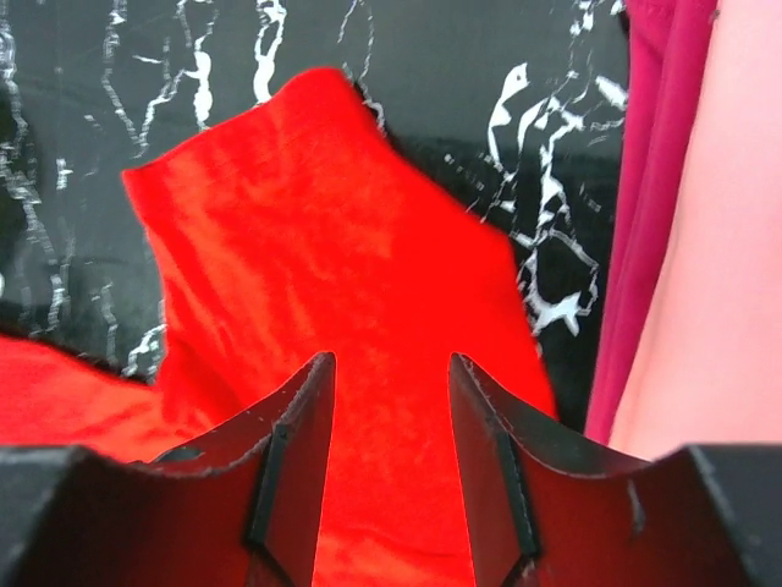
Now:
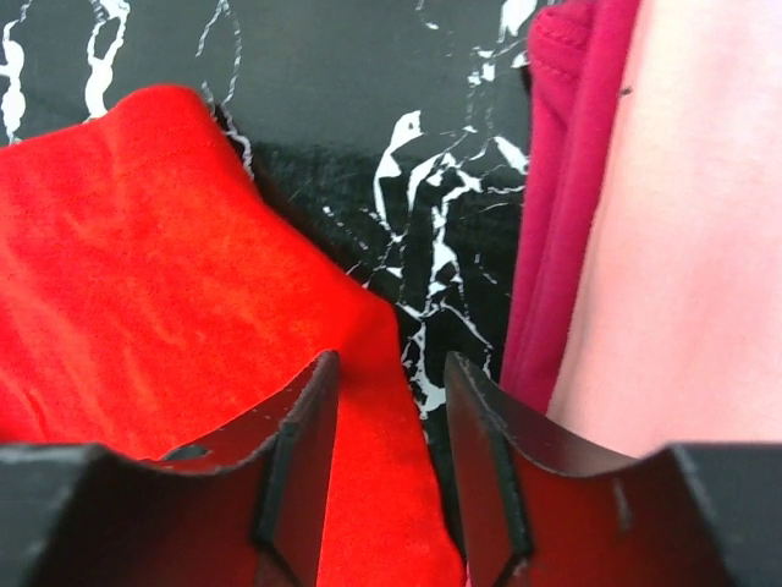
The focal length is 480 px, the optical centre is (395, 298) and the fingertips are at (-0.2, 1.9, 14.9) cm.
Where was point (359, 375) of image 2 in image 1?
[477, 300]
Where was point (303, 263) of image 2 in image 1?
[430, 204]
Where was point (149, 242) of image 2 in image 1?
[306, 197]
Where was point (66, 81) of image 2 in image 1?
[240, 77]
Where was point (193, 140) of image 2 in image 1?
[338, 110]
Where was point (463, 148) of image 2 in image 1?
[567, 92]
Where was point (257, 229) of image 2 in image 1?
[392, 178]
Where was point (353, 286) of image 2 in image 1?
[472, 222]
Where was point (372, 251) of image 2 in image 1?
[488, 189]
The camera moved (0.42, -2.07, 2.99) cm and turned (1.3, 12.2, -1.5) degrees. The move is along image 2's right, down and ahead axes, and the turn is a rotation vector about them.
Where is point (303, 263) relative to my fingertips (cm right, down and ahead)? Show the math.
Match in image 1: (430, 204)
Lens distortion: small
Without the rotation = (430, 204) rotated by (-1.3, -12.2, 1.5) degrees = (330, 214)
Disparity in y = 214 − 263 = -49 px
Pixels from centre = 214 − 298 = -84 px
Depth = (focal length × move down − pixels from centre × move ahead) / disparity = (480 × (-2.07) − (-84) × 2.99) / (-49) = (-993.6 − (-251.16)) / (-49) = -742.44 / (-49) = 15.2 cm
Right of the camera = (x − centre x) × depth / focal length = (303 − 395) × 15.2 / 480 = -2.9 cm
Down from the camera = (y − centre y) × depth / focal length = (263 − 298) × 15.2 / 480 = -1.1 cm
From the fingertips = (right, down, depth) − fingertips = (-2.9, -1.1, 15.2) − (-0.2, 1.9, 14.9) = (-2.7, -3.0, 0.3) cm
Would closing now pinch that exact spot? no
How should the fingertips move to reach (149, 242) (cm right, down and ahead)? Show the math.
Match in image 1: (306, 197)
Lens distortion: small
Without the rotation = (306, 197) rotated by (-1.3, -12.2, 1.5) degrees = (198, 198)
Disparity in x = 198 − 149 = 49 px
Pixels from centre = 198 − 395 = -197 px
Depth = (focal length × move right − pixels from centre × move ahead) / disparity = (480 × 0.42 − (-197) × 2.99) / 49 = (201.6 − (-589.03)) / 49 = 790.63 / 49 = 16.1 cm
Right of the camera = (x − centre x) × depth / focal length = (149 − 395) × 16.1 / 480 = -8.3 cm
Down from the camera = (y − centre y) × depth / focal length = (242 − 298) × 16.1 / 480 = -1.9 cm
From the fingertips = (right, down, depth) − fingertips = (-8.3, -1.9, 16.1) − (-0.2, 1.9, 14.9) = (-8.1, -3.8, 1.2) cm
Would closing now pinch that exact spot? no
